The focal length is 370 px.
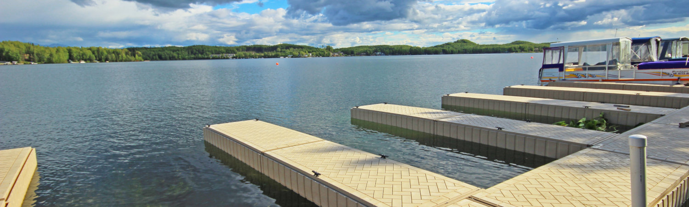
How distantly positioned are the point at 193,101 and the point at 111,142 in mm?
10861

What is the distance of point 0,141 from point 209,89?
1884 cm

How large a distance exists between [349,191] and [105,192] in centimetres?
628

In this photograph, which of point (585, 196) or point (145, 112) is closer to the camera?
point (585, 196)

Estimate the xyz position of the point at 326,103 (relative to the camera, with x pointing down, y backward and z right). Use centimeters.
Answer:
(1, -2208, -107)

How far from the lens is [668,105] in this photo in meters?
16.2

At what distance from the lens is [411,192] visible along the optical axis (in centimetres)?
634

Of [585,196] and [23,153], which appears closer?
[585,196]

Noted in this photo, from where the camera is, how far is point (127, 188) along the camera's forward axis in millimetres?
9062

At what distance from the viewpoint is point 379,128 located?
14.8 metres

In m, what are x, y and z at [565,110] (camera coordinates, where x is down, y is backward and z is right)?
(0.30, -15.52, 9.15)

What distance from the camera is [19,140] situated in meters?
14.2

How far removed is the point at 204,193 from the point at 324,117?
9.45 metres

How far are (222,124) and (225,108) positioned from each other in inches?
304

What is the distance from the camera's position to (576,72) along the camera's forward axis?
24.2m

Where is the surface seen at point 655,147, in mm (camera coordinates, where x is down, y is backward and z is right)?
(993, -8383, 6973)

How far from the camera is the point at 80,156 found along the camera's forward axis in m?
11.9

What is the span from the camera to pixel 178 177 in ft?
31.7

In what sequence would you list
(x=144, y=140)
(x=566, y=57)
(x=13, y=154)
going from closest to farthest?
(x=13, y=154) < (x=144, y=140) < (x=566, y=57)

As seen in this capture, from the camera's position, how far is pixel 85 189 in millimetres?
9094

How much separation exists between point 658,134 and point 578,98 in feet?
33.6

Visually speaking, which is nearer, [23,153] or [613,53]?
[23,153]

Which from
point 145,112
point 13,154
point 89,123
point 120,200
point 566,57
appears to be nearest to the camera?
point 120,200
